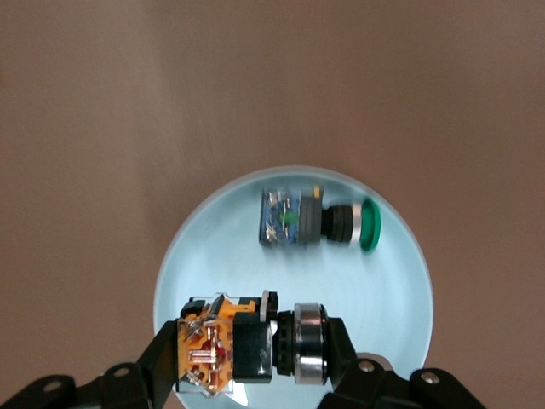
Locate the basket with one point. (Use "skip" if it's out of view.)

skip

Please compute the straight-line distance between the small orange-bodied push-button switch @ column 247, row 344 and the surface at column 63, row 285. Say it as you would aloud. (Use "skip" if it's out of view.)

Sixteen centimetres.

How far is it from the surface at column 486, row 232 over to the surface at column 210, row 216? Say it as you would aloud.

Twenty-one centimetres.

